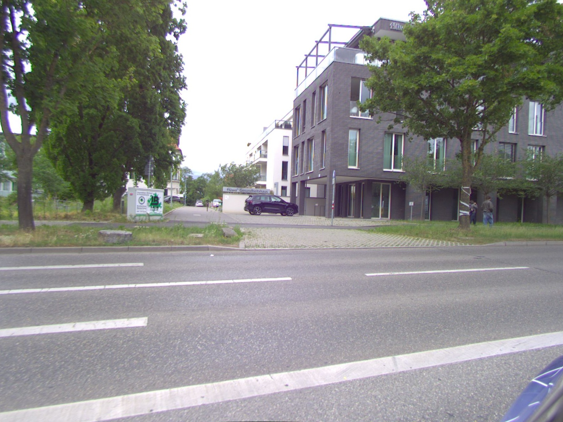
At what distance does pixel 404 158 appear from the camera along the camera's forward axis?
2337 cm

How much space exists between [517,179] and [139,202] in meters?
25.2

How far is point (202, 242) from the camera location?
9.69m

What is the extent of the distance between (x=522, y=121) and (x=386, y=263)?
26.8 meters

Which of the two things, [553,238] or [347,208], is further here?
[347,208]

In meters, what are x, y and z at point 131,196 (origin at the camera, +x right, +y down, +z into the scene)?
(-6.61, -0.61, 15.07)

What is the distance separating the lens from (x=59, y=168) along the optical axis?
15087 mm

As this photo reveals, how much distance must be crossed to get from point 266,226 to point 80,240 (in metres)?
8.80

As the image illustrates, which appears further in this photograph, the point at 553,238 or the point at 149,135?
the point at 149,135

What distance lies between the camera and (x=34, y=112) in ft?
33.0

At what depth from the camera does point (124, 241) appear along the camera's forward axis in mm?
8521

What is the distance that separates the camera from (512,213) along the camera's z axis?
2961 cm

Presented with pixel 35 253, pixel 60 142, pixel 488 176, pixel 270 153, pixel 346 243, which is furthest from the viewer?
pixel 270 153

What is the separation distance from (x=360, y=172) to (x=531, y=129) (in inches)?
583

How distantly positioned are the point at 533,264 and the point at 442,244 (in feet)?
9.58

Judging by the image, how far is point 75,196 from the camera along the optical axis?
15.8 meters

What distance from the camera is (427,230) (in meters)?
15.2

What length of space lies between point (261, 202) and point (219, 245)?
56.6ft

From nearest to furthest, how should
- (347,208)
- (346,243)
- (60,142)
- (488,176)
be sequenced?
1. (346,243)
2. (60,142)
3. (488,176)
4. (347,208)

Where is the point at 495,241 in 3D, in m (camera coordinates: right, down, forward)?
(7.36, 0.99, 12.48)

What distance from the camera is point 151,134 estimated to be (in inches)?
664

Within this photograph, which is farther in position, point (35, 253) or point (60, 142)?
point (60, 142)

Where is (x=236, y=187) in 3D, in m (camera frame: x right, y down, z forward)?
(-4.12, -2.02, 31.76)
